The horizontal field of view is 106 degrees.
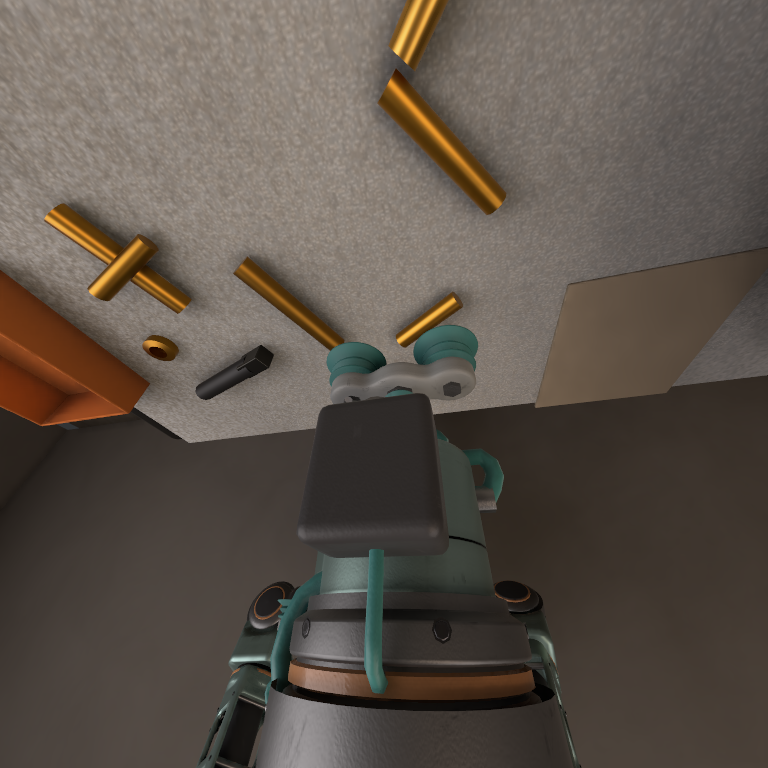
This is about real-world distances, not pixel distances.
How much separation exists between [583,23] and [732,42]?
93 mm

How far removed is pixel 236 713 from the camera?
47.5cm

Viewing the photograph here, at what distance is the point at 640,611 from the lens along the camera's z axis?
31.55 inches

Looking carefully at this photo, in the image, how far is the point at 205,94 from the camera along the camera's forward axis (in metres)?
0.194

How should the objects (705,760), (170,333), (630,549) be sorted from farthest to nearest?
(630,549) → (705,760) → (170,333)

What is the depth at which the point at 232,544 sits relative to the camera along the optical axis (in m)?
1.194

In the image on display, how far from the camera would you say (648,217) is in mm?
247

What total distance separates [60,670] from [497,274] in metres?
1.885

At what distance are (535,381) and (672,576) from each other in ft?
3.051

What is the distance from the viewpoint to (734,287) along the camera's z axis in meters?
0.292

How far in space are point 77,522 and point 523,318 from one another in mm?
2182

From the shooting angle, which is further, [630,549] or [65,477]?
[65,477]

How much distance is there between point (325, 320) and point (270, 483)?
1.223 meters

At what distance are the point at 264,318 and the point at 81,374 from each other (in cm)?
23.6

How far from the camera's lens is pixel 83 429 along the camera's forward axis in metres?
1.936

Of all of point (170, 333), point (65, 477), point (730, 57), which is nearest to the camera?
point (730, 57)

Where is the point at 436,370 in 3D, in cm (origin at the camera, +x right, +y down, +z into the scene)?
(2.3, -0.6, 12.9)

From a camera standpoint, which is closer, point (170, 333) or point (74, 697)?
point (170, 333)

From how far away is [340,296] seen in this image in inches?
12.23

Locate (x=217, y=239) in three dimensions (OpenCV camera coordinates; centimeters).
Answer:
(-15.4, -13.4, 26.7)

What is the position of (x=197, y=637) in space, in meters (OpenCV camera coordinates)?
(-0.654, 0.889, 1.012)

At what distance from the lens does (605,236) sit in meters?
0.259

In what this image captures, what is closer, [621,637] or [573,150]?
[573,150]
